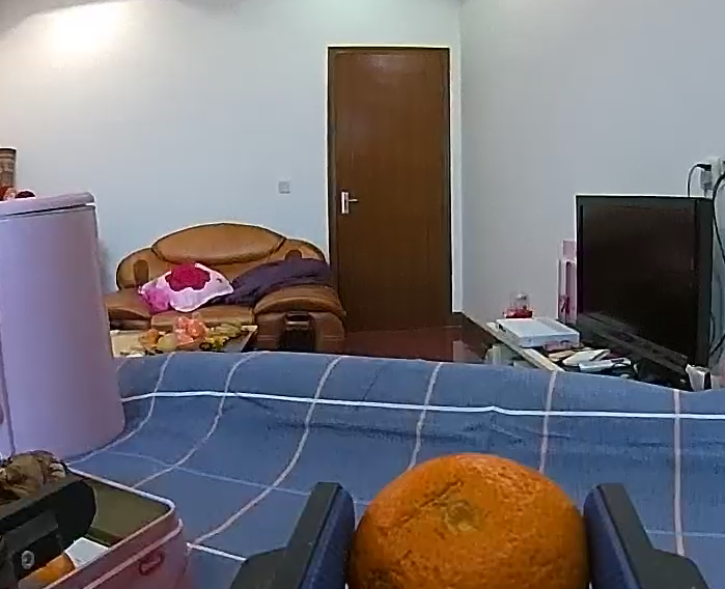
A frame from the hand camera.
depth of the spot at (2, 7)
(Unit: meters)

4.02

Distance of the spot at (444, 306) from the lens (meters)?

4.67

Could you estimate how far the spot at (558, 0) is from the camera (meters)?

2.61

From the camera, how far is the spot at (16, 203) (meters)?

0.46

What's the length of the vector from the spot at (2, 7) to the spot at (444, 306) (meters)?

4.22

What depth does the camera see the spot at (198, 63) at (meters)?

4.26

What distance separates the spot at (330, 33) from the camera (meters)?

4.35

